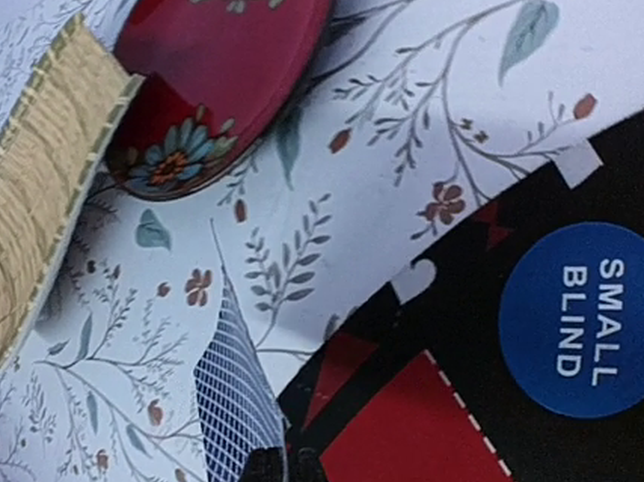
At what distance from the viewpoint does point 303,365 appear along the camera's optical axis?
0.548ft

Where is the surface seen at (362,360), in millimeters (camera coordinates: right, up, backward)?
(13, -37, -154)

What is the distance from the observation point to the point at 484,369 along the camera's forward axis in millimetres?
131

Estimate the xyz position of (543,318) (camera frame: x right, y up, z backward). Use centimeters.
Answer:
(5.7, -2.0, -12.3)

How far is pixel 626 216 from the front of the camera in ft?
0.38

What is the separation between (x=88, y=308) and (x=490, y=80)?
0.737ft

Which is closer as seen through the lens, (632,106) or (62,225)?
(632,106)

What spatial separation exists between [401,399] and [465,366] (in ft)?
0.07

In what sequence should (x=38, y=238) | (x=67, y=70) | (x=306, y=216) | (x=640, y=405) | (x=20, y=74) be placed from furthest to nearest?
(x=20, y=74)
(x=38, y=238)
(x=67, y=70)
(x=306, y=216)
(x=640, y=405)

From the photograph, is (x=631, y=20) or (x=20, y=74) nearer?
(x=631, y=20)

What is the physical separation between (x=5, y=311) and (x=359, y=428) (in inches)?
10.14

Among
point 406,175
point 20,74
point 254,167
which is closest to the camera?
point 406,175

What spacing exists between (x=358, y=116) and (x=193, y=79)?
9.4 cm

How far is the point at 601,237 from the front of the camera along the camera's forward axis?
11.8 cm

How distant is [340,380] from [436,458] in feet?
0.13

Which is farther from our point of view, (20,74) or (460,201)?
(20,74)

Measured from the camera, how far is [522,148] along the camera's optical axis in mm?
139

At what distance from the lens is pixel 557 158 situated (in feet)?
0.43

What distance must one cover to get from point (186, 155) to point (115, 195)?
71 millimetres

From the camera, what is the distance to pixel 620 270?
11.3cm

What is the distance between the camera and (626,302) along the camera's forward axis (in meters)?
0.11

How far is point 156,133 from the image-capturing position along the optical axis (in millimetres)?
233

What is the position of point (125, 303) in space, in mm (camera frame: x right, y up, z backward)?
(-94, -31, -234)
